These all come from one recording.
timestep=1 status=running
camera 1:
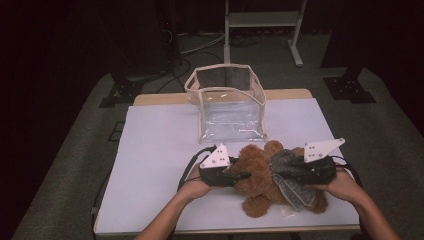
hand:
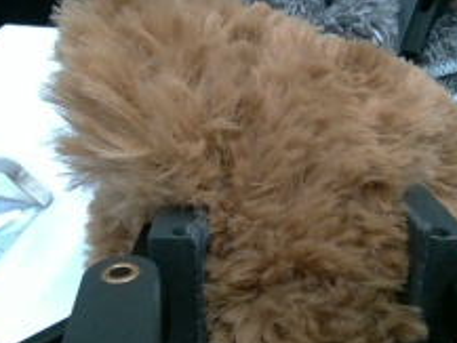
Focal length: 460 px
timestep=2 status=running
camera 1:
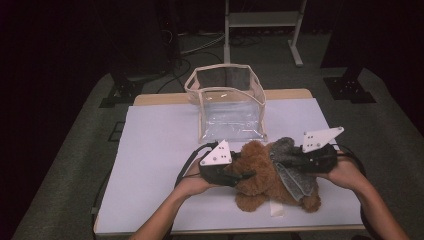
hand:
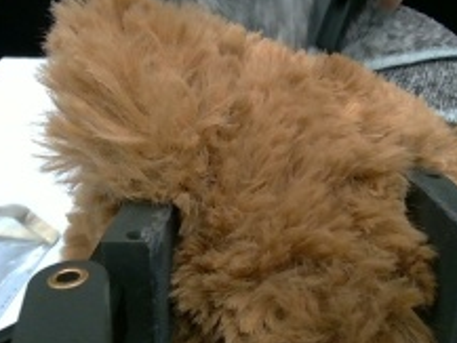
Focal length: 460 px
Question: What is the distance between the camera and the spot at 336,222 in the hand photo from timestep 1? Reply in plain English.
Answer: The camera is separated from the spot at 336,222 in the hand photo from timestep 1 by 83 mm.

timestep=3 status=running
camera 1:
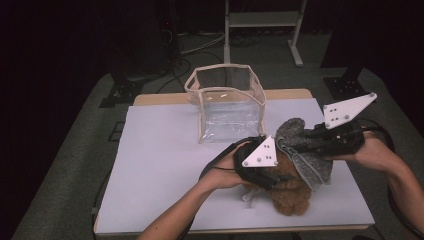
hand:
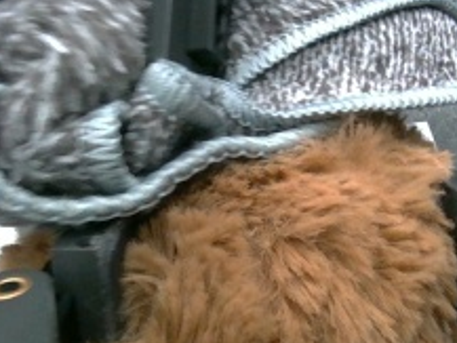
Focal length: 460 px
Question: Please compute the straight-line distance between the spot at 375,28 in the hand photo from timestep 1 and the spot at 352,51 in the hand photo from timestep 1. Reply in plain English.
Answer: distance from the spot at 375,28 in the hand photo from timestep 1 to the spot at 352,51 in the hand photo from timestep 1 is roughly 58 mm

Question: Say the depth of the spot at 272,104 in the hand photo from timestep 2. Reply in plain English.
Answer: The distance between the lens and the spot at 272,104 in the hand photo from timestep 2 is 96 mm.

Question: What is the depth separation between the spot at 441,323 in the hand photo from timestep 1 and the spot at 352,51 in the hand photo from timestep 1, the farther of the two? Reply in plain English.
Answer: The spot at 352,51 in the hand photo from timestep 1 is farther from the camera than the spot at 441,323 in the hand photo from timestep 1 by 35 mm.

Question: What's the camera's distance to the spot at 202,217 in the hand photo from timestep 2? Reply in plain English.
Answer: The image puts the spot at 202,217 in the hand photo from timestep 2 at a depth of 87 mm.

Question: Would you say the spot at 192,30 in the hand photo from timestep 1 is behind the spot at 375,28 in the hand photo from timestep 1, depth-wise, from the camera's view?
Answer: no

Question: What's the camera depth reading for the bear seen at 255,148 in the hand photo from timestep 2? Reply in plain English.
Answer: The bear seen at 255,148 in the hand photo from timestep 2 has a depth from the camera of 91 mm.

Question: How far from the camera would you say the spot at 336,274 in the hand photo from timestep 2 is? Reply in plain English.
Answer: The distance between the lens and the spot at 336,274 in the hand photo from timestep 2 is 84 mm.

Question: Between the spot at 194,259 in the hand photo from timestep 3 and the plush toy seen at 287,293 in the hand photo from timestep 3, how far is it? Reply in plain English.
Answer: Measured point to point, the plush toy seen at 287,293 in the hand photo from timestep 3 and the spot at 194,259 in the hand photo from timestep 3 are 19 mm apart.

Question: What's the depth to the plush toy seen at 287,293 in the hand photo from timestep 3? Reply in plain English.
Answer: The distance from the camera to the plush toy seen at 287,293 in the hand photo from timestep 3 is 83 mm.

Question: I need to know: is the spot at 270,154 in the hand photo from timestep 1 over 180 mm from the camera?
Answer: no

